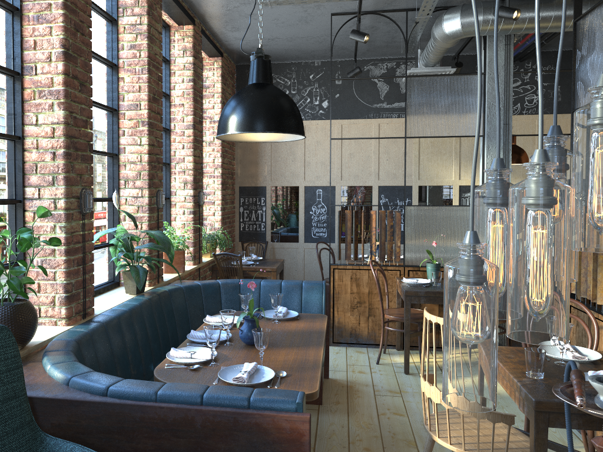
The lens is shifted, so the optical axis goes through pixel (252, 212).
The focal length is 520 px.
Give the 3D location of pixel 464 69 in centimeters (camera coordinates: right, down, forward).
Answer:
(270, -182, 661)

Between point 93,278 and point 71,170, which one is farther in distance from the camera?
point 93,278

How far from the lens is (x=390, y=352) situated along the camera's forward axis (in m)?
5.04

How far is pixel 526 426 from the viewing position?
279 centimetres

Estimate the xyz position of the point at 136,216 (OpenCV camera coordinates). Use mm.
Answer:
(-893, 28, 3999)

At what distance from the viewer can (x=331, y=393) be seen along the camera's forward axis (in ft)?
13.1

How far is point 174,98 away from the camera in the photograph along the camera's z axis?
517cm

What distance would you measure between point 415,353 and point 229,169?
3209 mm

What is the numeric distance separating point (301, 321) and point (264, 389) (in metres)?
1.71

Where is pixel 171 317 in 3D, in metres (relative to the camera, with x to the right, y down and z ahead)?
(-0.59, 0.77, 3.81)

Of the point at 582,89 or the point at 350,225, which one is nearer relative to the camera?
the point at 582,89

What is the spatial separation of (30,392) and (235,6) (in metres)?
4.04

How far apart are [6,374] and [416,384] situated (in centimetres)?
336

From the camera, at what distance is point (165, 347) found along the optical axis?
3.61 m

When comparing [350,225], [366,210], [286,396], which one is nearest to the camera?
[286,396]

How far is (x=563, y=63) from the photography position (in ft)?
21.0

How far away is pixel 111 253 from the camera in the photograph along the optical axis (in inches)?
157

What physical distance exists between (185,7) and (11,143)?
2653 millimetres

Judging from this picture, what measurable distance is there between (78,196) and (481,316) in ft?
8.28

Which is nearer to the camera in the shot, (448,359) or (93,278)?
(448,359)

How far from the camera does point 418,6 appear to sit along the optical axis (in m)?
4.95

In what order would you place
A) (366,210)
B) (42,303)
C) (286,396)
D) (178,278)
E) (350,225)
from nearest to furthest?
(286,396) → (42,303) → (178,278) → (350,225) → (366,210)

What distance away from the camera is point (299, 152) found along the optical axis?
6.98 m
